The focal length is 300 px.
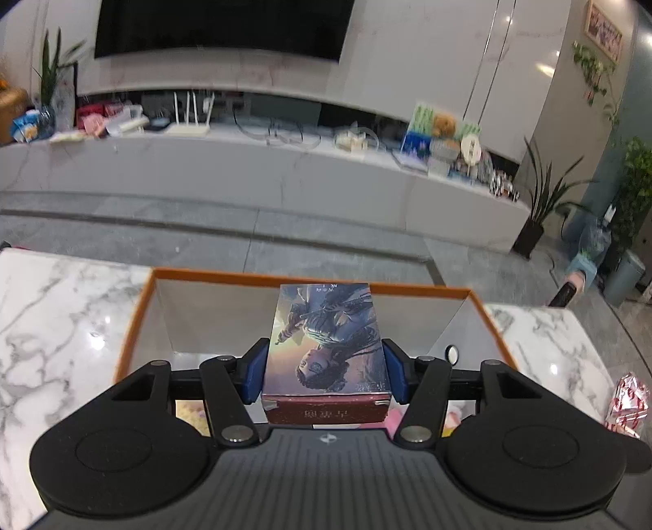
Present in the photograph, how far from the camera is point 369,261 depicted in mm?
1211

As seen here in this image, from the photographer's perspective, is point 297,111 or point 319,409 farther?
point 297,111

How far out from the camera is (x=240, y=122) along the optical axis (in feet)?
4.149

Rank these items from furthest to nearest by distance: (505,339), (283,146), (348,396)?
(283,146) → (505,339) → (348,396)

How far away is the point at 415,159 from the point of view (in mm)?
1411

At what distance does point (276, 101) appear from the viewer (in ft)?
4.234

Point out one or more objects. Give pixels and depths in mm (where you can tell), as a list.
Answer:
- open orange storage box (135,326): 168 mm
- shiny red-and-white wrapper (628,404)
- printed card box (326,347): 130 mm
- low white TV shelf (245,163): 1183 mm
- white marble table (53,326)

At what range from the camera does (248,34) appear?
939 millimetres

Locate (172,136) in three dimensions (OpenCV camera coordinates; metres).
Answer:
(-0.648, -0.570, 1.055)

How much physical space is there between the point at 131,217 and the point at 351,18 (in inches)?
51.21

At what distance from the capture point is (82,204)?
1.074 m

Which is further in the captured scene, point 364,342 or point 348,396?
point 364,342

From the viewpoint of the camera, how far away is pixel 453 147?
4.293 feet

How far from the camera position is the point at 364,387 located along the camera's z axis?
0.356 ft

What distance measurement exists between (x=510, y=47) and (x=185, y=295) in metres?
1.821

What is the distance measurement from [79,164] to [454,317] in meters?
1.615

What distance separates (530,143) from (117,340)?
2.031 m

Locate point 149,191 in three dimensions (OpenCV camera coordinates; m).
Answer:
(-0.824, -0.377, 1.189)
